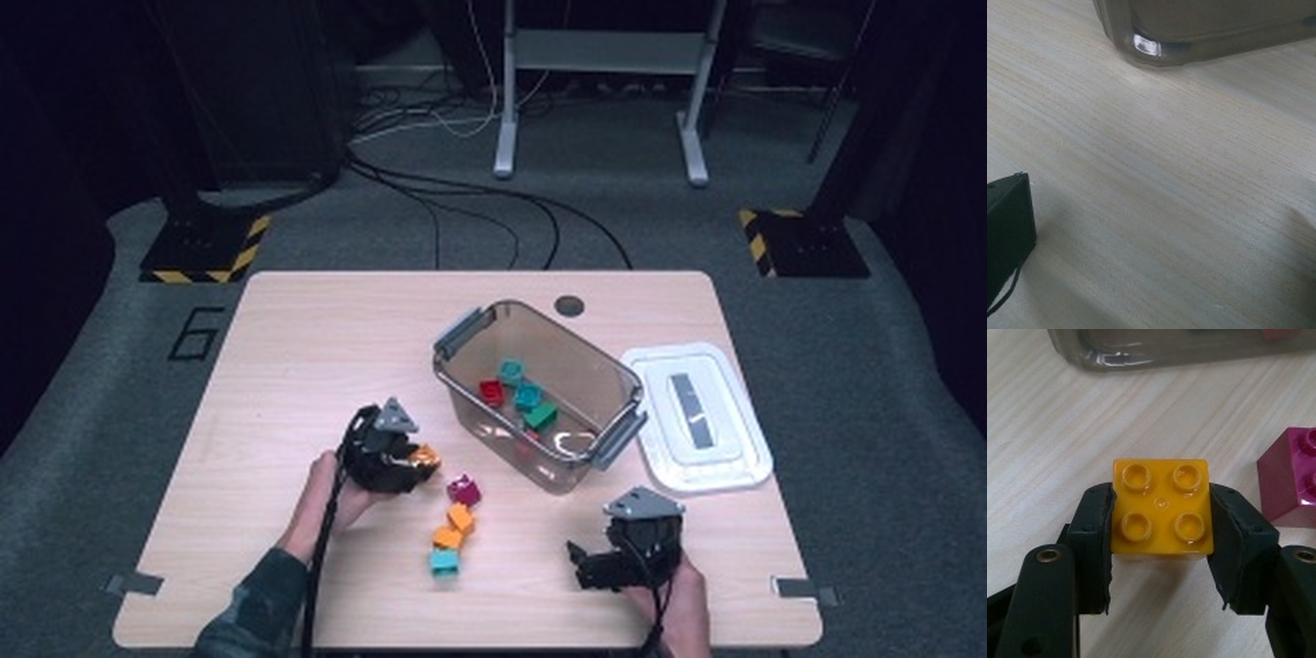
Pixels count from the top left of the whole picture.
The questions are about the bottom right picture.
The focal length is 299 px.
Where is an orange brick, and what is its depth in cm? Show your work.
Pixel: (1161, 509)
Edge pixels: (1162, 554), (1164, 459)
Span in pixels = √((1164 - 1162)² + (554 - 459)²) = 95 px
Physical span ≈ 3.0 cm
Depth = focal length × physical span / span in pixels = 299 × 3.0 / 95 = 9.4 cm
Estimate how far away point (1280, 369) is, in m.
0.159
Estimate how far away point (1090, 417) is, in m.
0.147
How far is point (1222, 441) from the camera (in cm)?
14.3
